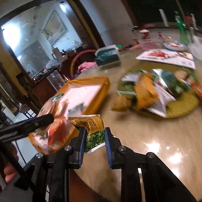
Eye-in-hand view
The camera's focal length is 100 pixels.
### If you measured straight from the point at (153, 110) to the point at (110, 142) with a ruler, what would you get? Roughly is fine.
about 16 cm

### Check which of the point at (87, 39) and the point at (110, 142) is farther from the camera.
the point at (87, 39)

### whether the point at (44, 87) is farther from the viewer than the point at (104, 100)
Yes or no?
yes

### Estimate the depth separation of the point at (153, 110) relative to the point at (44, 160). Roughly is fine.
about 14 cm

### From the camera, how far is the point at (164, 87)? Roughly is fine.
about 22 cm

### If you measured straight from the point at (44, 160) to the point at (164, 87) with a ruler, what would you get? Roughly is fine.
about 28 cm

